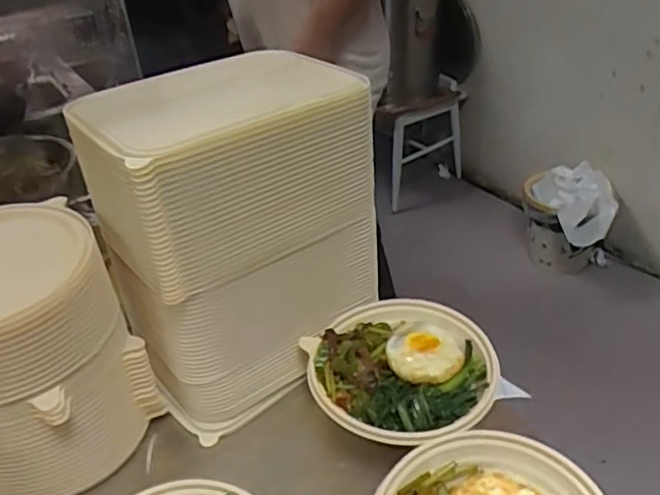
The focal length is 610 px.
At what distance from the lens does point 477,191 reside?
7.017ft

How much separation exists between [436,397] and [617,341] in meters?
1.244

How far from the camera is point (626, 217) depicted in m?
1.839

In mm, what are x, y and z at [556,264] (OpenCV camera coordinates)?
(687, 51, 1859)

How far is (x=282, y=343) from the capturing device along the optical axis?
0.616 metres

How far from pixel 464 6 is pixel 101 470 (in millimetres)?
1900

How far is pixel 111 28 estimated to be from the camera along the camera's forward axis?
0.870m

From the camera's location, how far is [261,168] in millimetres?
518

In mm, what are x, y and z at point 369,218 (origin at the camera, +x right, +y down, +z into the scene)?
(41, -30, 636)

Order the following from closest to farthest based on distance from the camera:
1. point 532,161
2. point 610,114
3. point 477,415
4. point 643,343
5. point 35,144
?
point 477,415 → point 35,144 → point 643,343 → point 610,114 → point 532,161

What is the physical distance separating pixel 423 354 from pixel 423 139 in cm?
160.5

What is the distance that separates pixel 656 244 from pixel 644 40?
570 mm

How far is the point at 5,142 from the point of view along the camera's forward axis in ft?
3.108

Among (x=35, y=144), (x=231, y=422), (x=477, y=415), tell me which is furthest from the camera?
(x=35, y=144)

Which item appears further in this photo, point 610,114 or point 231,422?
point 610,114

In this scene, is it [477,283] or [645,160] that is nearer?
[645,160]

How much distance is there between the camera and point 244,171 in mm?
511

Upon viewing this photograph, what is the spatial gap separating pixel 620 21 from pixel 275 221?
1525 mm

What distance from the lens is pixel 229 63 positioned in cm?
66.3

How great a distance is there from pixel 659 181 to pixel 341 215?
141.7 cm

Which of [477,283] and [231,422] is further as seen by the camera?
[477,283]

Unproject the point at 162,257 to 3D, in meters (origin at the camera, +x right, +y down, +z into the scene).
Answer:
(-0.140, 0.008, 0.513)

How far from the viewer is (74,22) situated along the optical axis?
2.849 ft
